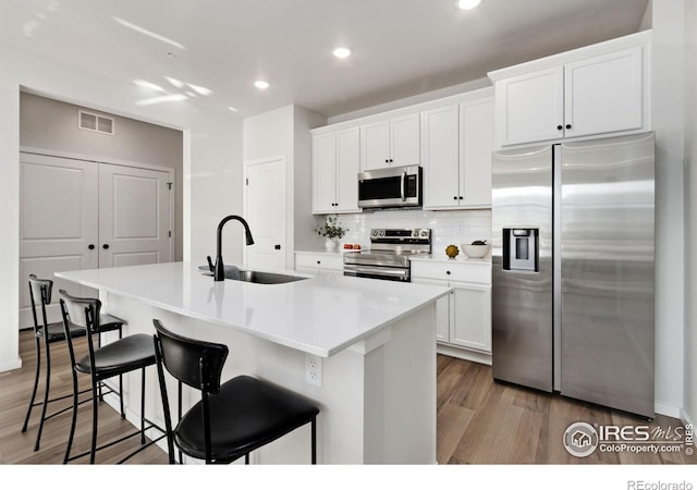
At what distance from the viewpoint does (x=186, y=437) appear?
1.10 metres

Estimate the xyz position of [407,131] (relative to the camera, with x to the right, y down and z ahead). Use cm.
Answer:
(62, -119, 375)

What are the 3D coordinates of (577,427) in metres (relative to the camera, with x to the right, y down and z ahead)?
(1.36, 1.09, 2.14)

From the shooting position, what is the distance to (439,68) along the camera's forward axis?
3336 millimetres

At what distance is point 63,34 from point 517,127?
3530 millimetres

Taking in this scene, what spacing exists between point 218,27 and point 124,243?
3.26 meters

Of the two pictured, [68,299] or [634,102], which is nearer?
[68,299]

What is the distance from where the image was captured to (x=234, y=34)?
2.77m

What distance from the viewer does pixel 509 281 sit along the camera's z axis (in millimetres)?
2623

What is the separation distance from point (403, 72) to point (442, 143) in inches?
30.2

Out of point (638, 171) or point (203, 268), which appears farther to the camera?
point (203, 268)

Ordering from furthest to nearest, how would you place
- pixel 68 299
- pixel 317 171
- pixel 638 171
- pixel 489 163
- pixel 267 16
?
pixel 317 171
pixel 489 163
pixel 267 16
pixel 638 171
pixel 68 299

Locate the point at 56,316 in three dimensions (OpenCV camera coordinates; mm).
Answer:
(-3385, 826, 4164)

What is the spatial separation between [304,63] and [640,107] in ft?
8.48

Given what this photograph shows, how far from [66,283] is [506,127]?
5041 millimetres

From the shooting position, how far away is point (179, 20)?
102 inches

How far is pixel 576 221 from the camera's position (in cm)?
235

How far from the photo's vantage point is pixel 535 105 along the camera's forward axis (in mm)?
2621

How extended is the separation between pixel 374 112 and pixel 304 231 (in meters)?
1.70

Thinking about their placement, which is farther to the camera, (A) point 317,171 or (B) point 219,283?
(A) point 317,171

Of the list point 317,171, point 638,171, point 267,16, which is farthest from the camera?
point 317,171

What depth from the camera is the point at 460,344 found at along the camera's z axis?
317 centimetres

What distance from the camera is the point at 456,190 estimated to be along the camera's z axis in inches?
136
